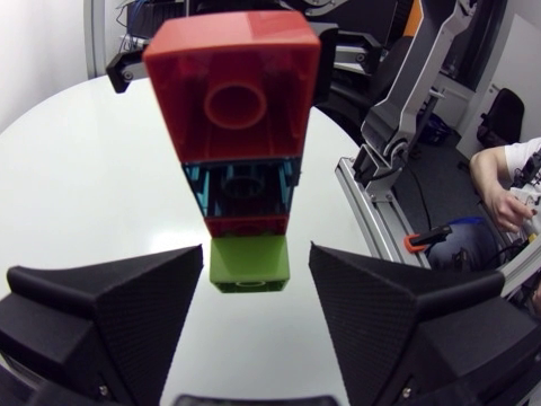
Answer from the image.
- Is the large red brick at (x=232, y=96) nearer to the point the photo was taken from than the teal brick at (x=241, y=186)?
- Yes
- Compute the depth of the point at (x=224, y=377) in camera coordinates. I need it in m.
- 0.235 metres
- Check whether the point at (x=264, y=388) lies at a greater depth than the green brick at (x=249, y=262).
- Yes
